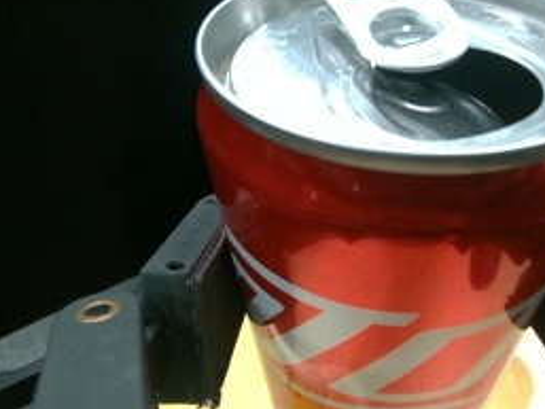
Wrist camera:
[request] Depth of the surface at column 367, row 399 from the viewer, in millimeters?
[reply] 77 mm
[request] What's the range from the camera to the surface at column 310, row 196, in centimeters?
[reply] 5.5 cm
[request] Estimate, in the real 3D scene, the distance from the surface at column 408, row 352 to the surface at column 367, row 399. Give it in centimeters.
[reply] 1.5 cm
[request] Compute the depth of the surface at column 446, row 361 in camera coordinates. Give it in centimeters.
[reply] 6.9 cm
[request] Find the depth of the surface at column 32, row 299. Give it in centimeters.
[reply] 115.1 cm
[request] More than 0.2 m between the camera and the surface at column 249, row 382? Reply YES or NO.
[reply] YES
